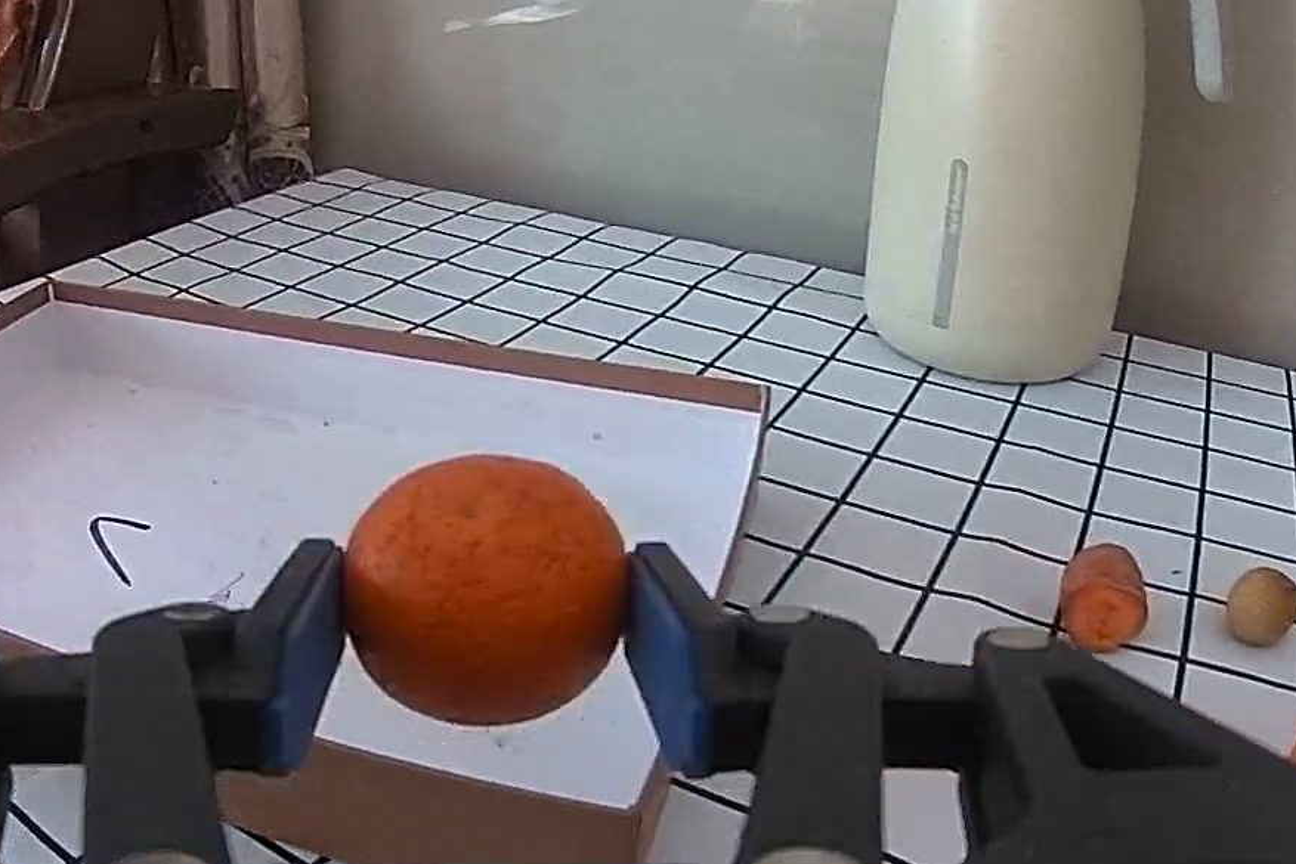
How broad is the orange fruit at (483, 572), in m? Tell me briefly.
Around 0.033 m, I'd say.
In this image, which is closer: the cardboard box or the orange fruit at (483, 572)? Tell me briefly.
The orange fruit.
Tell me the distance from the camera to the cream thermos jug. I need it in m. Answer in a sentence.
I'd say 0.442 m.
